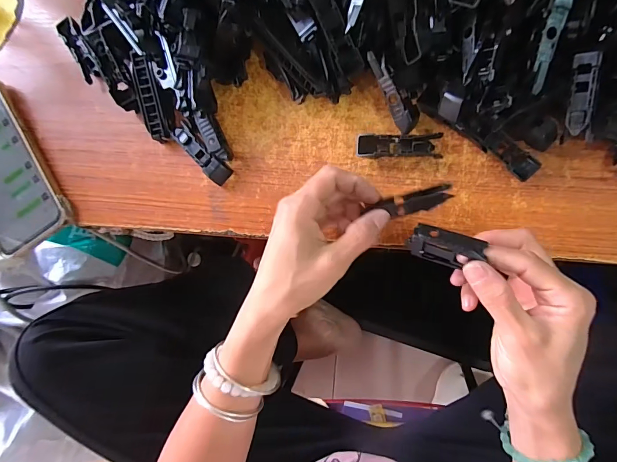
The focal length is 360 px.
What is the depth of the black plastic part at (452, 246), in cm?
23.2
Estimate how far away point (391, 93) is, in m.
0.273
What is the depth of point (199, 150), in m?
0.313
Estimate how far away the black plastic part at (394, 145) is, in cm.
29.5
